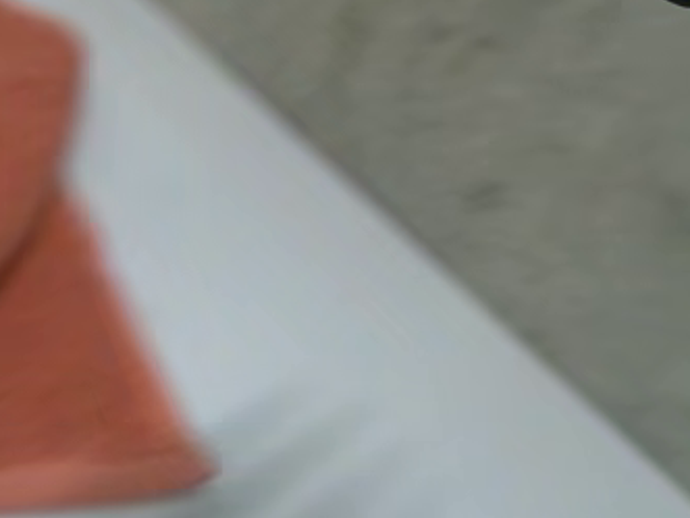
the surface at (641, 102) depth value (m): 0.60
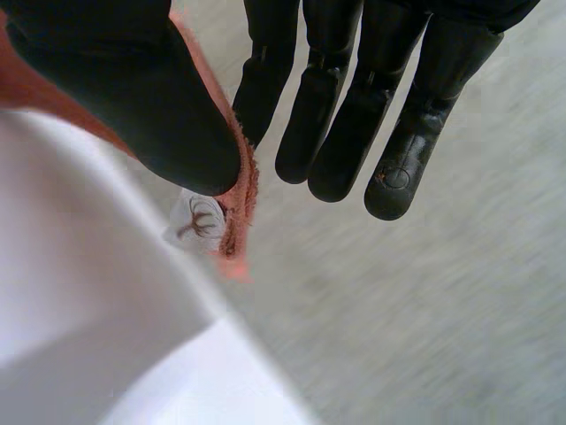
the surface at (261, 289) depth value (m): 0.62
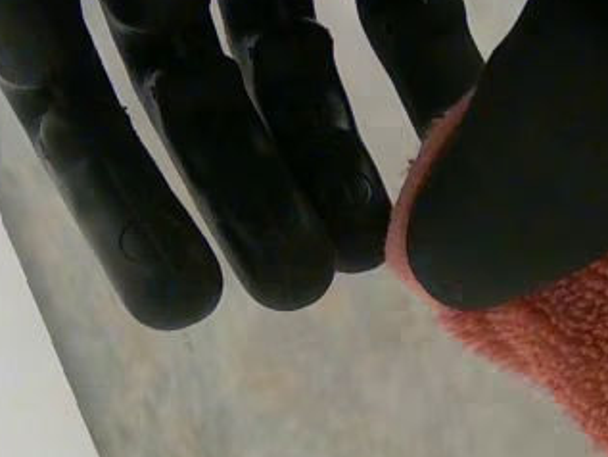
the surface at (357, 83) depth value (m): 0.76
